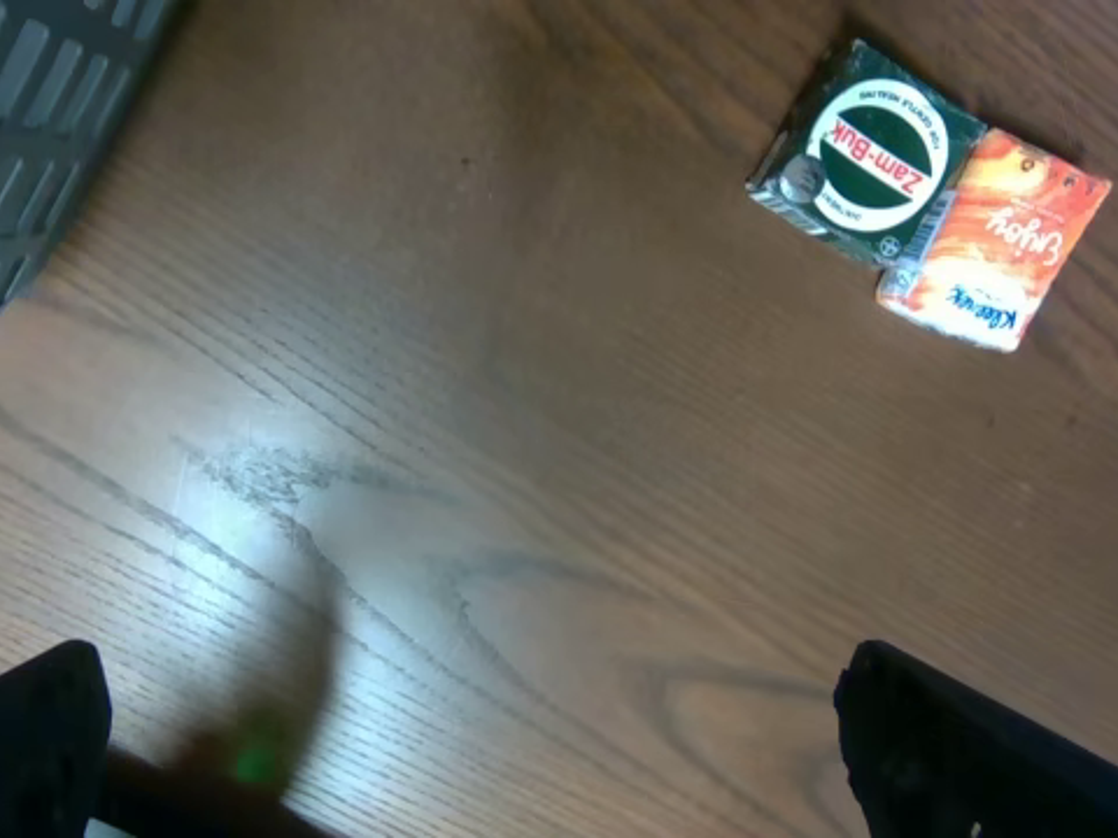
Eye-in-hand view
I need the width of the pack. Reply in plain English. Close to 1.9 inches.
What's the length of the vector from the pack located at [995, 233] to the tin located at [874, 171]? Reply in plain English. Looks like 2.1 inches.
